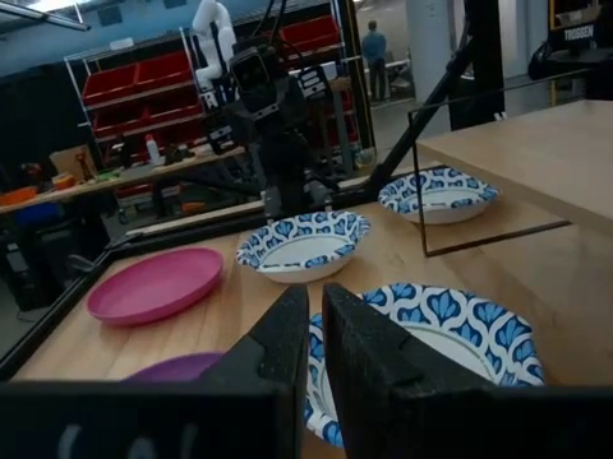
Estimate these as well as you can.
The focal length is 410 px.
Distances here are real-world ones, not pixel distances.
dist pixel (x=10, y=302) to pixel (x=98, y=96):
2.06 metres
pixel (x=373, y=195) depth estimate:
0.77 metres
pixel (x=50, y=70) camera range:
3.95 metres
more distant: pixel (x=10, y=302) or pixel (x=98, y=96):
Pixel (x=98, y=96)
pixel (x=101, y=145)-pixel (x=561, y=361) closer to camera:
Pixel (x=561, y=361)
